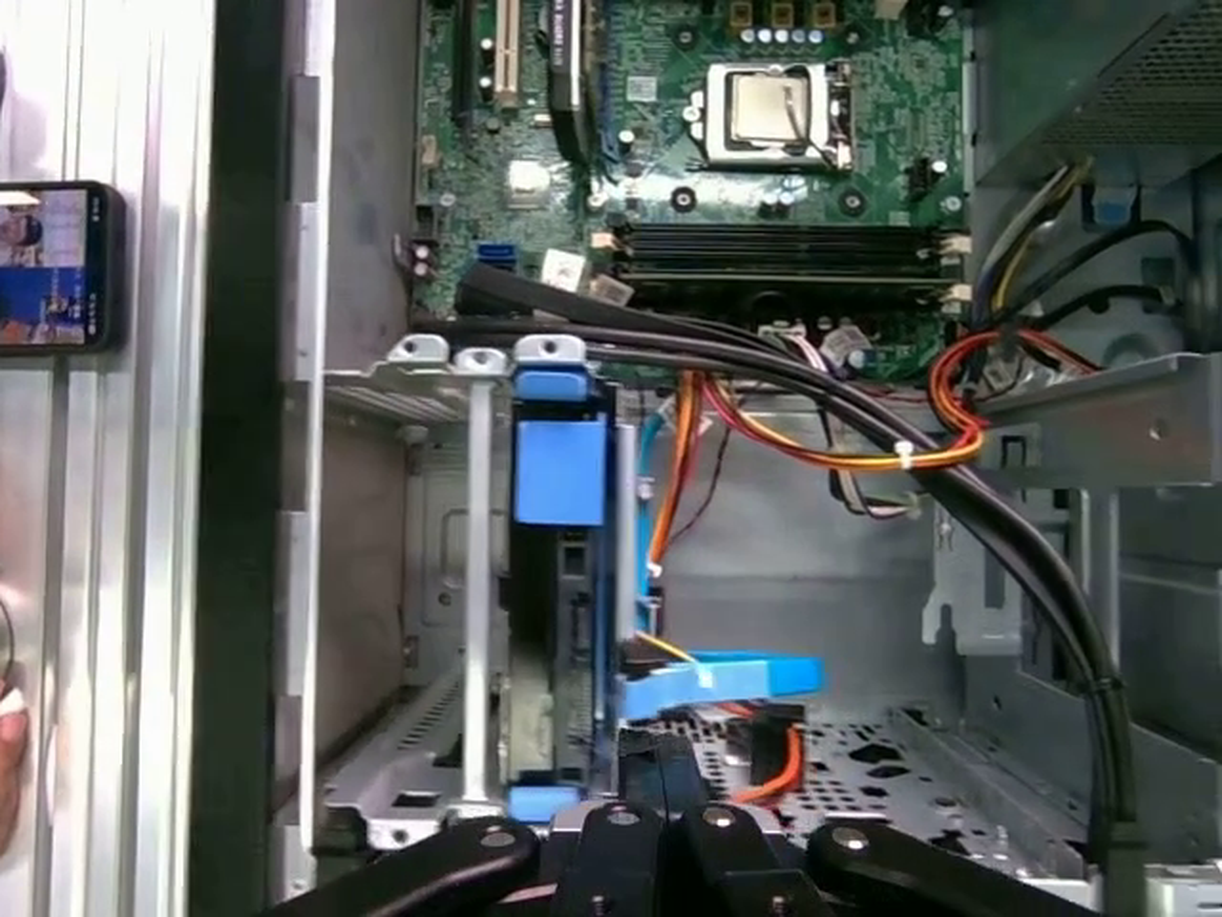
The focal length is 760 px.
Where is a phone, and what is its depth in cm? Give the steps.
Position in the image: (62, 228)
Opposite edges: (63, 182), (63, 352)
Size in the image = 352 − 182 = 170 px
True size ≈ 7.9 cm
Depth = focal length × true size / size in the image = 760 × 7.9 / 170 = 35.3 cm
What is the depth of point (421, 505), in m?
0.345
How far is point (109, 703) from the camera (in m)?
0.350
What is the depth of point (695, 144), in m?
0.334
